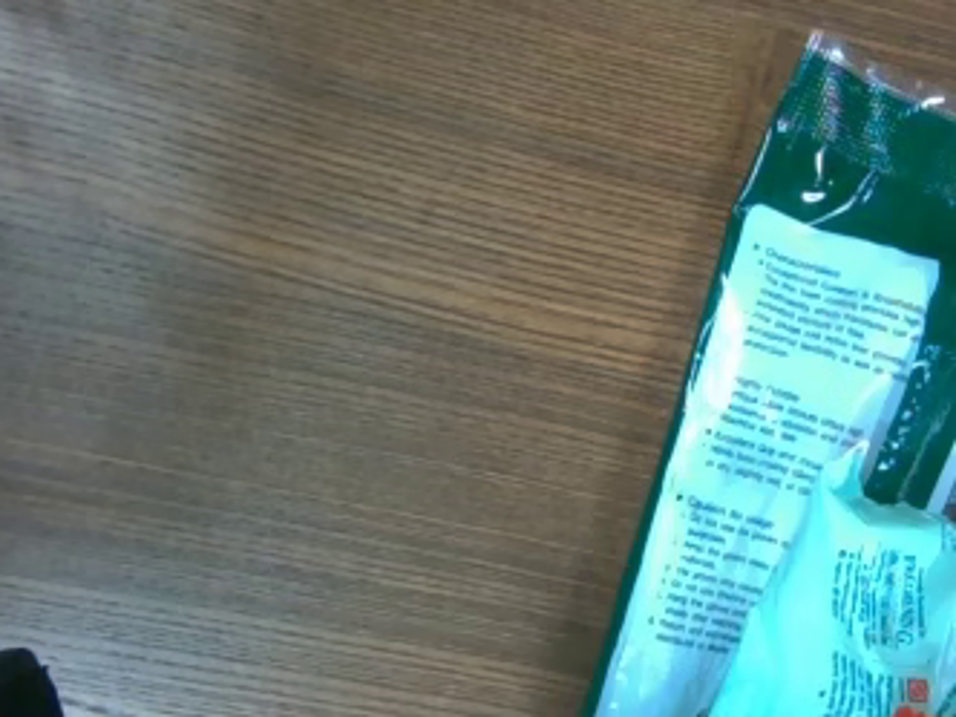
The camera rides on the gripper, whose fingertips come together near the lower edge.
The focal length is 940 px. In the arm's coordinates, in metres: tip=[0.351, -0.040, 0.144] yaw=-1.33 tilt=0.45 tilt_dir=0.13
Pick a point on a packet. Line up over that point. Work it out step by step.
Packet: pixel (928, 249)
Going straight down, the gripper lands at: (512, 494)
Offset right in the image: about 0.108 m
Offset up in the image: about 0.065 m
Image right, in the arm's axes = (cos(yaw), sin(yaw)) = (cos(-1.33), sin(-1.33)) = (0.238, -0.971)
Image up, in the arm's axes = (-sin(yaw), cos(yaw)) = (0.971, 0.238)
Move = offset right * image right + offset up * image up = 0.108 * (0.238, -0.971) + 0.065 * (0.971, 0.238) = (0.089, -0.089) m
Goal = tip + move = (0.351, -0.040) + (0.089, -0.089) = (0.440, -0.129) m
Distance to move = sqrt(0.089^2 + (-0.089)^2) = 0.126 m
Lined up before moving (within 0.02 m)? 0.126 >= 0.02, so no
